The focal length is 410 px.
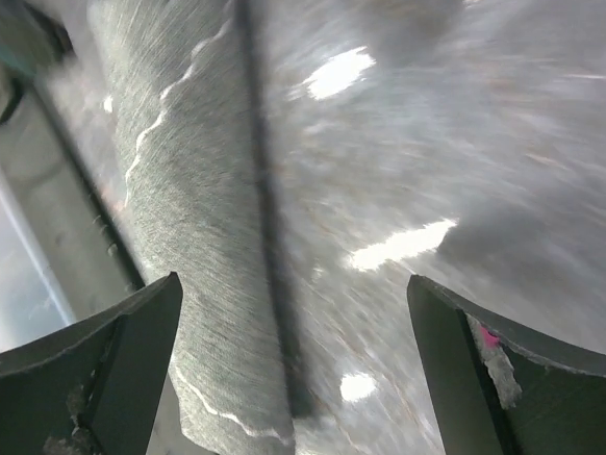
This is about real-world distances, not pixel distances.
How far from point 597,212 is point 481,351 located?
0.247 ft

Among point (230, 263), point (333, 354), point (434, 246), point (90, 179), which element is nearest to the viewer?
point (434, 246)

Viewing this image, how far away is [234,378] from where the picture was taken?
20.1 cm

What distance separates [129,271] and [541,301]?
0.26m

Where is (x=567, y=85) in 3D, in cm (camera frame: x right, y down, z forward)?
(8.2, -4.4, 12.5)

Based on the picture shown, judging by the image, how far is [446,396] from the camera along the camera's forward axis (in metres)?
0.11

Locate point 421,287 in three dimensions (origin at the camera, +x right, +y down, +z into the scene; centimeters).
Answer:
(3.9, 2.0, 13.5)

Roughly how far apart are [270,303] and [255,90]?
0.10m

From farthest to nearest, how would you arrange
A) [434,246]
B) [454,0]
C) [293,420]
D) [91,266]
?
[91,266] > [293,420] > [434,246] > [454,0]

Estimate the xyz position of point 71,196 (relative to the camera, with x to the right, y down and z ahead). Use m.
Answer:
(-0.176, -0.024, 0.305)

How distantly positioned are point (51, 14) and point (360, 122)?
221 mm

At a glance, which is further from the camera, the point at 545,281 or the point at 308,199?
the point at 308,199

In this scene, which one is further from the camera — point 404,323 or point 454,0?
point 404,323

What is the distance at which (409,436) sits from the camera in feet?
0.67

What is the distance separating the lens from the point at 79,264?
1.079 ft

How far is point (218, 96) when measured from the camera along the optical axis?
0.567ft

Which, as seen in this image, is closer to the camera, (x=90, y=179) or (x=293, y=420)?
(x=293, y=420)

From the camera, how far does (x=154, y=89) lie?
0.544ft

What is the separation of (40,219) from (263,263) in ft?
0.81

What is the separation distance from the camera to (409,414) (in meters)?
0.20

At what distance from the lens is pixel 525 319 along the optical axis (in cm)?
15.4

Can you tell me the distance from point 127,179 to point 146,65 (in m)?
0.05

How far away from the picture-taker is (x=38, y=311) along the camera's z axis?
1.340 feet
